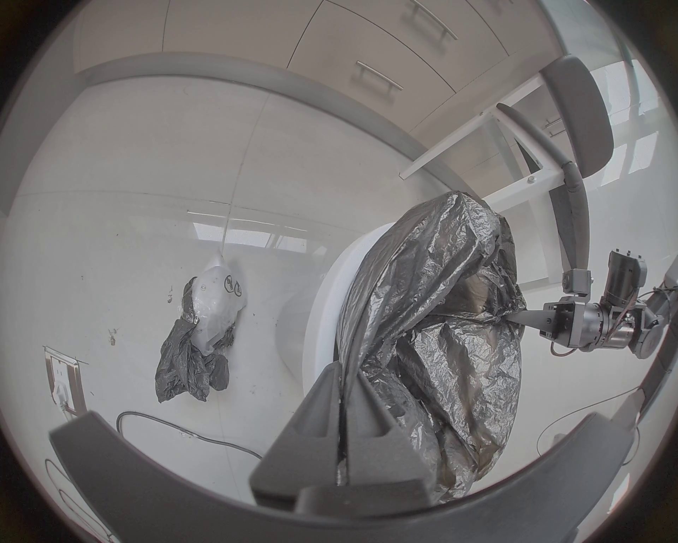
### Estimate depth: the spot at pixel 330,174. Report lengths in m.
I'd estimate 0.455 m.

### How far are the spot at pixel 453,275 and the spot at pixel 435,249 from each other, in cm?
approx 1.6 cm

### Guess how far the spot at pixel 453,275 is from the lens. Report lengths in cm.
Approximately 8.2 cm.

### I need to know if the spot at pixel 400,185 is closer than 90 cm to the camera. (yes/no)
yes

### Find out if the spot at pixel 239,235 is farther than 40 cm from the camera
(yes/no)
no

